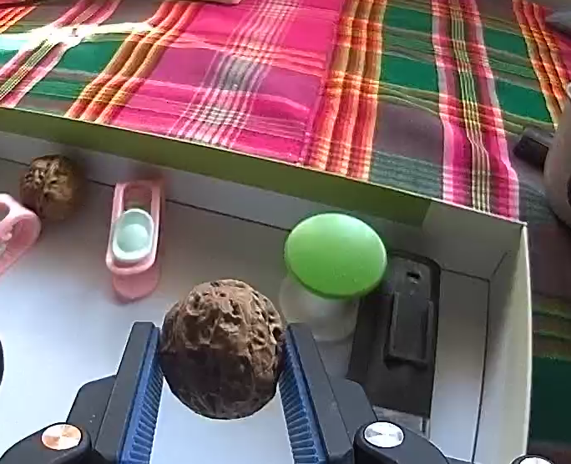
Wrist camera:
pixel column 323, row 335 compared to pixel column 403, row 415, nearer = pixel column 403, row 415
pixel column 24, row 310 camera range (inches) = 6.8
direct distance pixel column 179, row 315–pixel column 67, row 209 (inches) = 4.2
